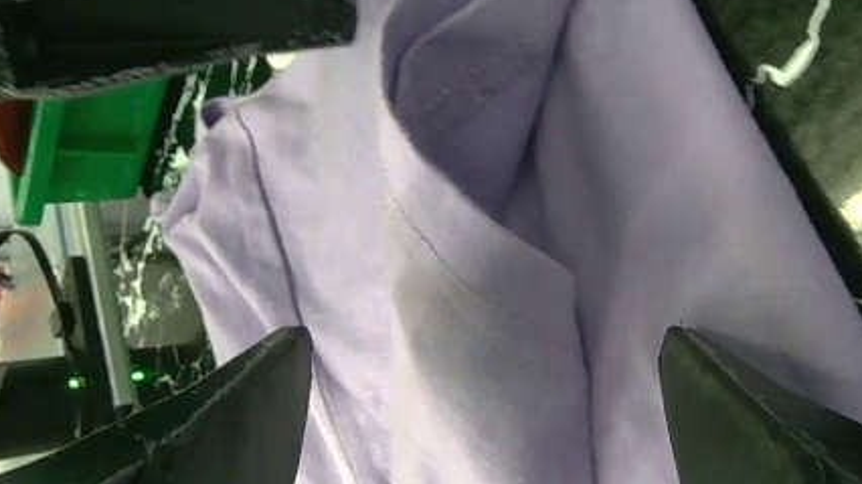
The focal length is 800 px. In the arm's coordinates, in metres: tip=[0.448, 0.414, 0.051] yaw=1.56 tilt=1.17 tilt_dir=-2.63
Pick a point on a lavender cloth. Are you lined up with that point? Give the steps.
Lavender cloth: at (488, 347)
Spot straight below the gripper: (488, 338)
Error right in the image ≈ 0.000 m
Error up in the image ≈ -0.002 m
Image right, in the arm's axes = (cos(yaw), sin(yaw)) = (cos(1.56), sin(1.56)) = (0.011, 1.000)
Image up, in the arm's axes = (-sin(yaw), cos(yaw)) = (-1.000, 0.011)
Move = error right · image right + error up · image up = 0.000 · (0.011, 1.000) + (-0.002) · (-1.000, 0.011) = (0.002, 0.000) m
New position = tip + move = (0.448, 0.414) + (0.002, 0.000) = (0.450, 0.414) m
Distance to move = √(0.002² + 0.000²) = 0.002 m
Lined up (within 0.02 m)? 0.002 < 0.02, so yes
